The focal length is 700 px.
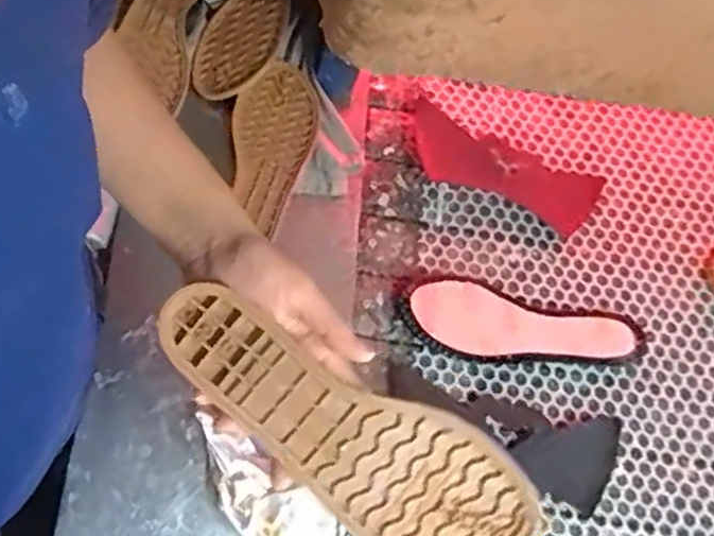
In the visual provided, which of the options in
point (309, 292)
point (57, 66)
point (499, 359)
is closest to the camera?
point (57, 66)

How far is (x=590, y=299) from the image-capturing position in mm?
781

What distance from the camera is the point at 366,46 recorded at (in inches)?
24.58

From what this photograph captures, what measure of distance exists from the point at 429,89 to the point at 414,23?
21.4 cm

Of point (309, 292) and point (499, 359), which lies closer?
point (309, 292)

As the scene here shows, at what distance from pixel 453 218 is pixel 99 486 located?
44.0 cm

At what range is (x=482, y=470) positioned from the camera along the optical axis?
1.443 feet

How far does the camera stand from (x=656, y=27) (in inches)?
23.18

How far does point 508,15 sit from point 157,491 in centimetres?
49.1

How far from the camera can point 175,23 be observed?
27.94 inches

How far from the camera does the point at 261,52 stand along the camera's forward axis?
0.71 m

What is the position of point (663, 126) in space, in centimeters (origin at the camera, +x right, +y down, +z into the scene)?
(32.6, -16.0, 86.2)

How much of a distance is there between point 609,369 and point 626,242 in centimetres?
14.3

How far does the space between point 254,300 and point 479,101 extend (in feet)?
1.64

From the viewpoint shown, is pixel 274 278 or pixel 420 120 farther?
pixel 420 120

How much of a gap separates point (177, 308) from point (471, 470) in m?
0.20

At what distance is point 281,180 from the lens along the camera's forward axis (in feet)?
2.26

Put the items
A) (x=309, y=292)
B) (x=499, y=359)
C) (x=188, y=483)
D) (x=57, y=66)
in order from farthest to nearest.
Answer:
1. (x=499, y=359)
2. (x=188, y=483)
3. (x=309, y=292)
4. (x=57, y=66)

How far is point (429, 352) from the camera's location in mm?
724

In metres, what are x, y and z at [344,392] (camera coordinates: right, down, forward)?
(-0.011, 0.071, 0.420)

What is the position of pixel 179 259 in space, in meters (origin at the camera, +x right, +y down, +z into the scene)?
(-0.113, -0.006, 0.428)

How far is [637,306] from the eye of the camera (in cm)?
79.0

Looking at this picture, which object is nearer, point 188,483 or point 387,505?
point 387,505
